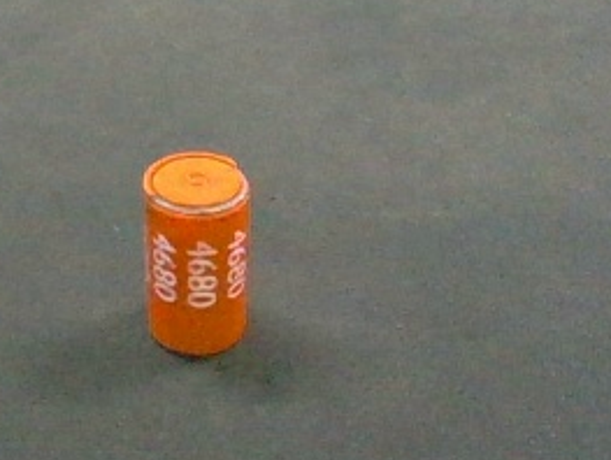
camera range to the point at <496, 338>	433 mm.
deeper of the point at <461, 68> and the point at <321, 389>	The point at <461, 68>.
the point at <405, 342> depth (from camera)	425 mm.
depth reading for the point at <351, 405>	393 mm.
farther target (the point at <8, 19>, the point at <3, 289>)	The point at <8, 19>.
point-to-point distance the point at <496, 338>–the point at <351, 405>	81 mm.
